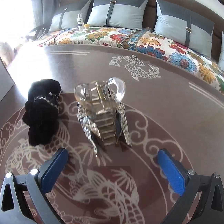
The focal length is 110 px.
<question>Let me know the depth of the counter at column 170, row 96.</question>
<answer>15.6cm</answer>
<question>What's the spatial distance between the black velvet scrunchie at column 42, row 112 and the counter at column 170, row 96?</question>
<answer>18.4cm</answer>
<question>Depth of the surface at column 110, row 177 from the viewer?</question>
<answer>9.3cm</answer>
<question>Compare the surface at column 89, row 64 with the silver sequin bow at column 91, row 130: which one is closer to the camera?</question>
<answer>The silver sequin bow at column 91, row 130</answer>
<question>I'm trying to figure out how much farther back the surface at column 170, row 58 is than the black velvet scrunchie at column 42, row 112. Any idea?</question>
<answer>32.3cm</answer>
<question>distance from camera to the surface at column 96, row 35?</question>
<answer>54.4cm</answer>
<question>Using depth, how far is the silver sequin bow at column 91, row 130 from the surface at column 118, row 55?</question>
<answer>20.7cm</answer>
